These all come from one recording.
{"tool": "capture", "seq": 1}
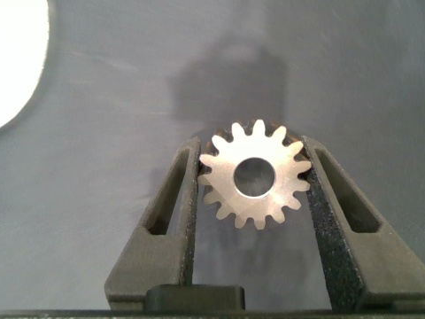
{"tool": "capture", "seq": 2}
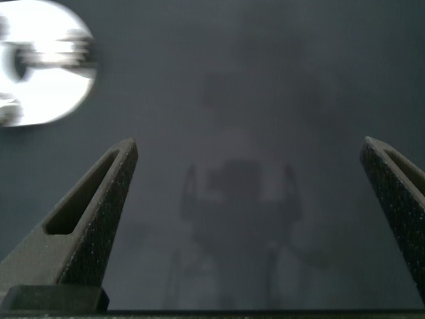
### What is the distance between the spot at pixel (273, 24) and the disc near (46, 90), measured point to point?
26.5 centimeters

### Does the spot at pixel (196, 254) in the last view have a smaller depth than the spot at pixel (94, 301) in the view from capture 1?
No

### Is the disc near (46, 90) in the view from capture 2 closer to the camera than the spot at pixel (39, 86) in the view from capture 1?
No

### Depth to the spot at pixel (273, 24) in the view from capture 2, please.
32.0 centimeters

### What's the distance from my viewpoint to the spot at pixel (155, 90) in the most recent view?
32.7 centimeters

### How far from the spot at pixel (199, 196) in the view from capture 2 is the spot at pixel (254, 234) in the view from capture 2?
7.6 centimeters

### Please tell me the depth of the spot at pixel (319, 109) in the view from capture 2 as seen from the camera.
31.9 centimeters

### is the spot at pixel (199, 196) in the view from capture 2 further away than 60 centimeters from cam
No

